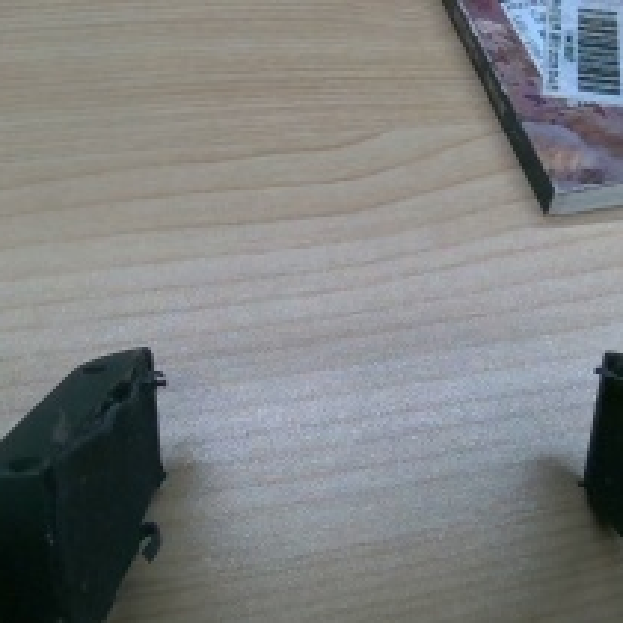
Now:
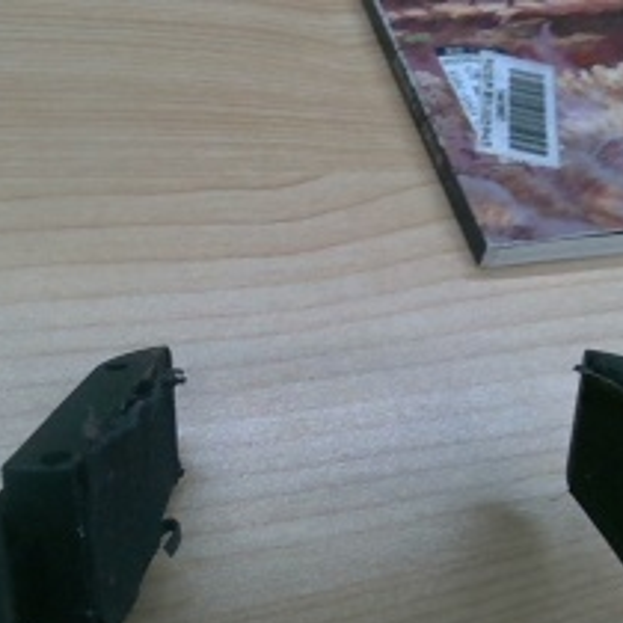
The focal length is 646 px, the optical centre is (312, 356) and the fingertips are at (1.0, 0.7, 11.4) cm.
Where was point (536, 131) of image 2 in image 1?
[608, 70]
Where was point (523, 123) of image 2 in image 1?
[594, 62]
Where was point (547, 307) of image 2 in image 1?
out of view
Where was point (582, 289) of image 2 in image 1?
out of view
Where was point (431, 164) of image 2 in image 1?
[495, 114]
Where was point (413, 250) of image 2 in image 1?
[477, 201]
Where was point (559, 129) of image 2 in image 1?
out of view
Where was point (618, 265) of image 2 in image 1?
out of view
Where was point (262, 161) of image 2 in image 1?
[321, 123]
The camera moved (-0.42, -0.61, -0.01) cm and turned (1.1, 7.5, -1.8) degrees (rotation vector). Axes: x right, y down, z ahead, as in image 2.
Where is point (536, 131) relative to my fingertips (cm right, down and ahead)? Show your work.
Match in image 1: (608, 70)
Lens distortion: small
With the camera's turn undone = (608, 70) rotated by (-1.1, -7.5, 1.8) degrees = (517, 106)
Parallax in y = 106 - 131 = -25 px
Pixels from centre = 106 - 356 = -250 px
Depth = (focal length * move down - pixels from centre * move ahead) / parallax = (646 * (-0.61) - (-250) * (-0.01)) / (-25) = (-394.06 - 2.5) / (-25) = -396.56 / (-25) = 15.9 cm
Right of the camera = (x - centre x) * depth / focal length = (536 - 312) * 15.9 / 646 = 5.5 cm
Down from the camera = (y - centre y) * depth / focal length = (131 - 356) * 15.9 / 646 = -5.5 cm
From the fingertips = (right, down, depth) - fingertips = (5.5, -5.5, 15.9) - (1.0, 0.7, 11.4) = (4.5, -6.2, 4.5) cm
If I closed now, would that point be between the fingertips? no
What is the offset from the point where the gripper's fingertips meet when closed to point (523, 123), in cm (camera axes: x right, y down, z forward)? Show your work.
Match in image 1: (594, 62)
Lens distortion: small
With the camera's turn undone = (594, 62) rotated by (-1.1, -7.5, 1.8) degrees = (505, 97)
Parallax in y = 97 - 123 = -26 px
Pixels from centre = 97 - 356 = -259 px
Depth = (focal length * move down - pixels from centre * move ahead) / parallax = (646 * (-0.61) - (-259) * (-0.01)) / (-26) = (-394.06 - 2.59) / (-26) = -396.65 / (-26) = 15.3 cm
Right of the camera = (x - centre x) * depth / focal length = (523 - 312) * 15.3 / 646 = 5.0 cm
Down from the camera = (y - centre y) * depth / focal length = (123 - 356) * 15.3 / 646 = -5.5 cm
From the fingertips = (right, down, depth) - fingertips = (5.0, -5.5, 15.3) - (1.0, 0.7, 11.4) = (4.0, -6.2, 3.9) cm
If I closed now, would that point be between the fingertips? no
